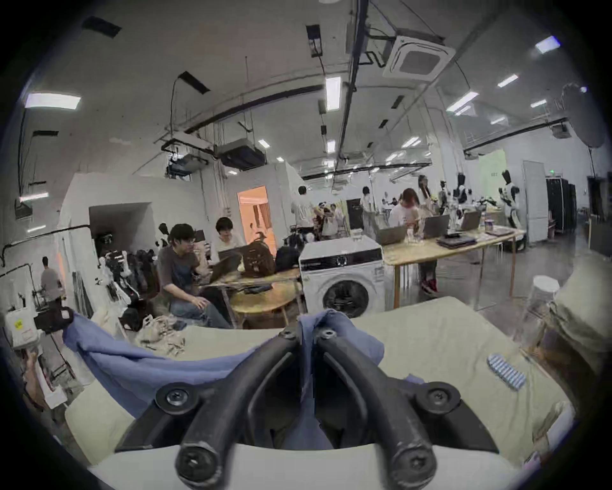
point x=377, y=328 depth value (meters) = 0.76
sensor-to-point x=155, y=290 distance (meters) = 3.46
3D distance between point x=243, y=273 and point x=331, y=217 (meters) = 4.89
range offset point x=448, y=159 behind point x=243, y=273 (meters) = 2.97
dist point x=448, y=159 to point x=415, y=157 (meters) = 2.48
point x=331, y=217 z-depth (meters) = 5.92
